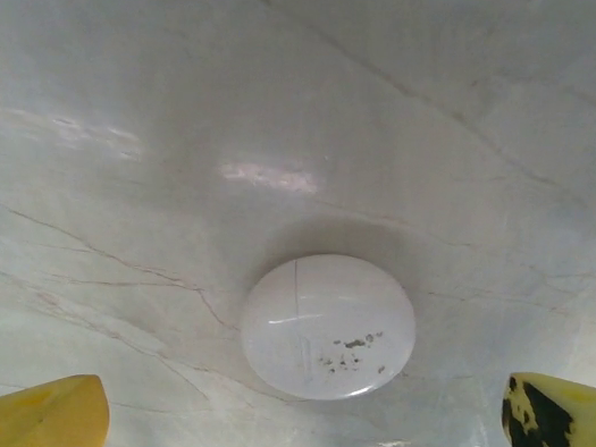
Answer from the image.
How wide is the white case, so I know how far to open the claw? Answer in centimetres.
Around 4.8 centimeters

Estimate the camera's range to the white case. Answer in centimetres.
Around 11.7 centimeters

